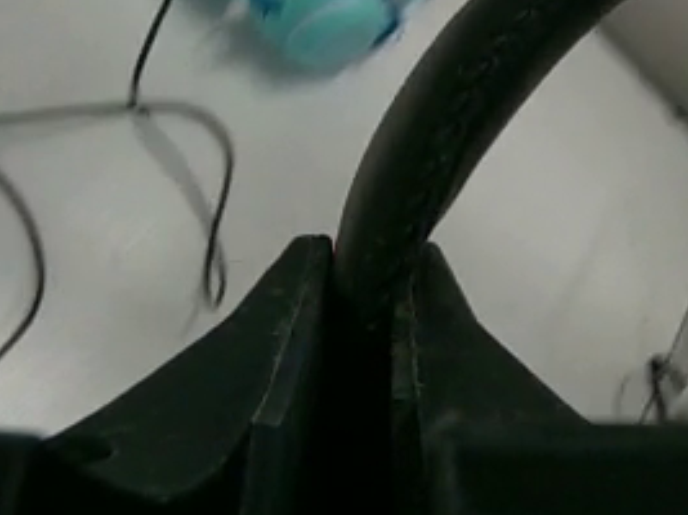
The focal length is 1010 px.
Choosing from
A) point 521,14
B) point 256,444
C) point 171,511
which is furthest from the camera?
point 521,14

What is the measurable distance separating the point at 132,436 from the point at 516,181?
664 millimetres

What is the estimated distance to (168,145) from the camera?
0.588m

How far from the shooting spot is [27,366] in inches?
19.96

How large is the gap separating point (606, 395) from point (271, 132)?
0.292 metres

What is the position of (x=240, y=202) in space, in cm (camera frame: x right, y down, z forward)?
(-6.0, -3.4, 60.0)

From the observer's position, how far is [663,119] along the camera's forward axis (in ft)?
2.771

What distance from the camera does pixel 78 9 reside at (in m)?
0.589

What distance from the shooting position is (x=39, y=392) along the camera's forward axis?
1.661 ft

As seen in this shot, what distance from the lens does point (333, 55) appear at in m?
0.632

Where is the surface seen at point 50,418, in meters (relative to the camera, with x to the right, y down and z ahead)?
(-0.141, 0.076, 0.505)

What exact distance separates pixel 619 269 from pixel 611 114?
14.1cm

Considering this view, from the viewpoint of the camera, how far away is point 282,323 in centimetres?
11.0

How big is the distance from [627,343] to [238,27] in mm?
353

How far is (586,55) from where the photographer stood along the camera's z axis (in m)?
0.820

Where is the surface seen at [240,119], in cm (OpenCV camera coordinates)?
(-6.3, -8.6, 62.0)

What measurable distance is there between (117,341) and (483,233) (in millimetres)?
270

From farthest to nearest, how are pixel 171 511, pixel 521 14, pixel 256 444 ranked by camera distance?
pixel 521 14
pixel 256 444
pixel 171 511

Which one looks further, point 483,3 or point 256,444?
point 483,3

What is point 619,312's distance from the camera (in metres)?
0.730

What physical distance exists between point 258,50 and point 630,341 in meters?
0.336

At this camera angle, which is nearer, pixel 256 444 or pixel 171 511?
pixel 171 511
